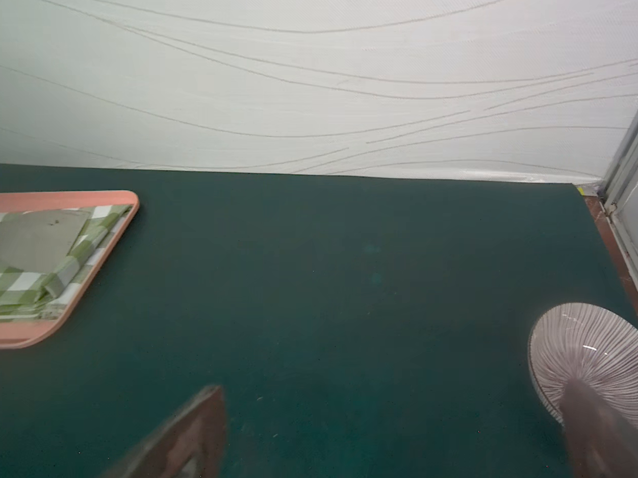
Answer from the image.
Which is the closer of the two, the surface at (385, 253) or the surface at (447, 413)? the surface at (447, 413)
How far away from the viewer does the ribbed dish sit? around 30.0 cm
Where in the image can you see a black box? I don't see the black box anywhere in the frame.
